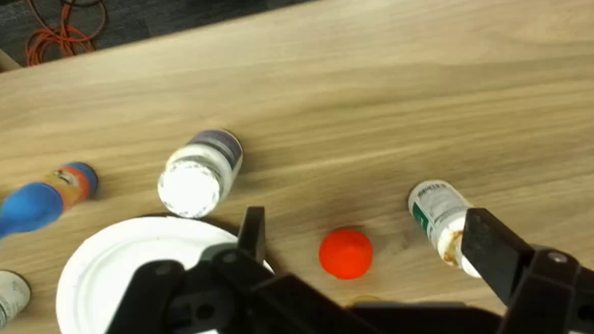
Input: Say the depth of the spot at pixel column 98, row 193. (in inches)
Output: It's 12.9 inches away.
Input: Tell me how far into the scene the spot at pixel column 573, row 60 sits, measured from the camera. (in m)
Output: Estimated at 0.288 metres.
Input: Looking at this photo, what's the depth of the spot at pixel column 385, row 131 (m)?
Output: It's roughly 0.307 metres from the lens.
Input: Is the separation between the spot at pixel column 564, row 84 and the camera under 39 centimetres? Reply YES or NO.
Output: YES
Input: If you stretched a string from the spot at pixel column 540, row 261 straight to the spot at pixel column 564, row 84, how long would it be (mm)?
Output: I get 245 millimetres.
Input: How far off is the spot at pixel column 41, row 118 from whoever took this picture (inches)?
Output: 12.1 inches from the camera.
